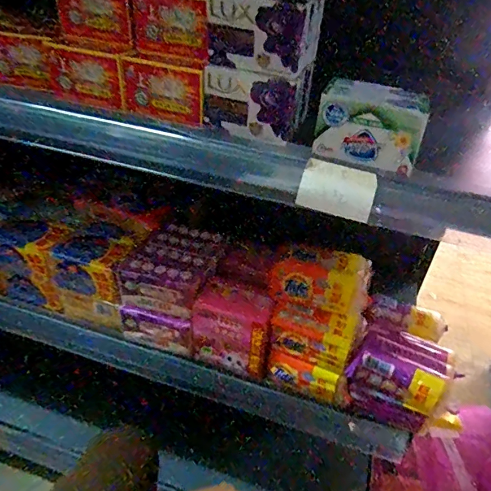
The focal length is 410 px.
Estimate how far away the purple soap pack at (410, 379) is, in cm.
55.0
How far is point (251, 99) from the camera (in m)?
0.391
